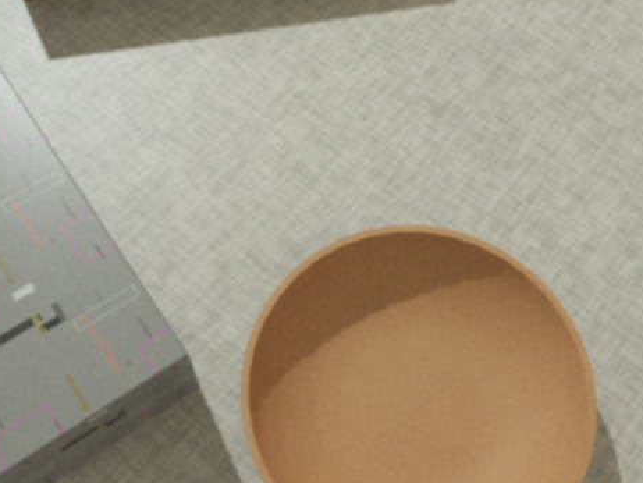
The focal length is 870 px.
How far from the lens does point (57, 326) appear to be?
1.034 feet

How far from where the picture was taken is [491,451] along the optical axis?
1.126 feet

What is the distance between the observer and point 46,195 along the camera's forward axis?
0.336 m

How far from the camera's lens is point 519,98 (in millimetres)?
416

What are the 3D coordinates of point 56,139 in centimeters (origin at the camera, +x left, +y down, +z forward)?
(12.0, -4.6, 39.8)

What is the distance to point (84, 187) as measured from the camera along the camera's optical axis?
388 millimetres

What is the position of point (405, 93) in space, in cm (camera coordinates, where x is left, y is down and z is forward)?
(-4.0, -7.0, 41.4)

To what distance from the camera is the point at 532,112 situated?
0.413m

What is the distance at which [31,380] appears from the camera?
0.307 metres

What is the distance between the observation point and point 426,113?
410mm

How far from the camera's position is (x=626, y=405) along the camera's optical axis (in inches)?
14.06
